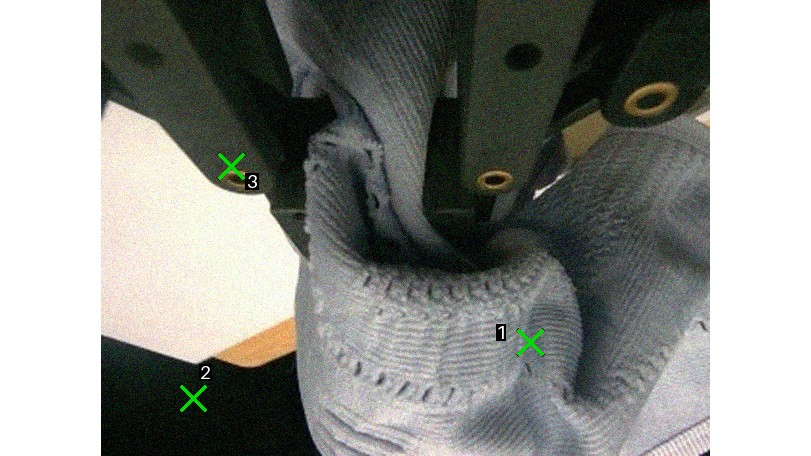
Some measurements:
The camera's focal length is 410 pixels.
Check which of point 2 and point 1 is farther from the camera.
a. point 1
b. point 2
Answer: b.
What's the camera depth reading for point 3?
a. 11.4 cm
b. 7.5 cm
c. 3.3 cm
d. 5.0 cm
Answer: b.
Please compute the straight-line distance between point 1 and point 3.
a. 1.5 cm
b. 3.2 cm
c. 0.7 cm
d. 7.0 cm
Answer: d.
